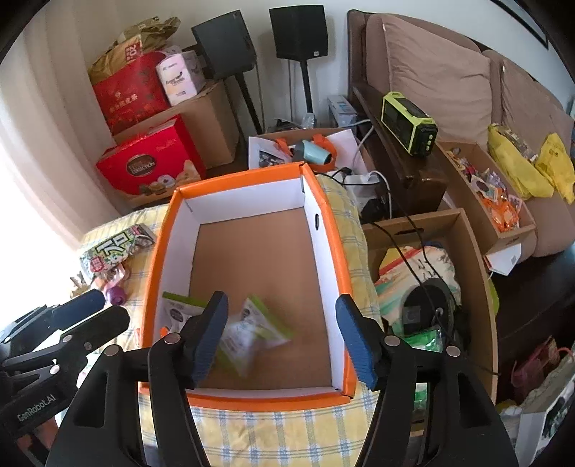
The distance from the camera to the surface at column 169, row 305 is 0.201 m.
In this image, the depth of the surface at column 200, row 95 is roughly 0.509 m.
The estimated depth of the surface at column 218, row 138 from the camera is 0.623 m.
